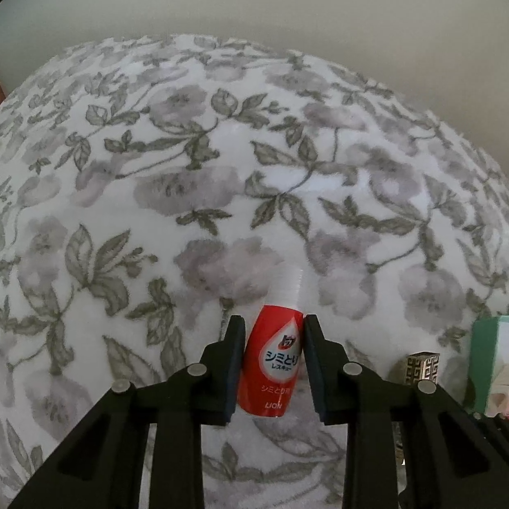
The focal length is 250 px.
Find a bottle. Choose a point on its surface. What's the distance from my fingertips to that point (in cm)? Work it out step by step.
Where the fingertips would meet: pixel (270, 324), depth ~ 13.1 cm
Bottle: pixel (270, 362), depth ~ 9.9 cm
Ahead = object depth - fingertip depth = 9.9 - 13.1 = -3.2 cm
Right of the fingertips ~ 0.0 cm
Down from the fingertips ~ 0.9 cm
Distance = sqrt(ahead**2 + right**2 + down**2) = sqrt((-3.2)**2 + 0.0**2 + 0.9**2) = 3.3 cm
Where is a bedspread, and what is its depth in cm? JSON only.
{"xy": [127, 201], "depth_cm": 15.7}
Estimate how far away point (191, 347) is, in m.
0.137
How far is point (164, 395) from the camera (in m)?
0.064
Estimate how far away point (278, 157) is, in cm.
19.2
